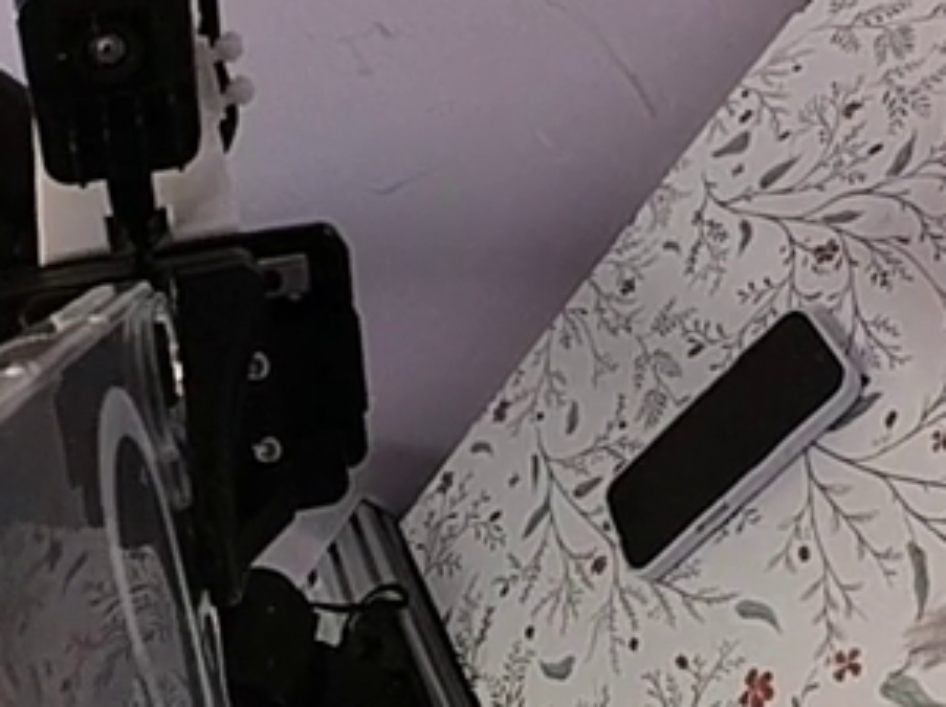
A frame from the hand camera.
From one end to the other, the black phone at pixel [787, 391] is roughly 14.9 centimeters.
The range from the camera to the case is 6.2 centimeters.
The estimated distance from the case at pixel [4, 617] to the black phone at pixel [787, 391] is 46.6 centimeters.
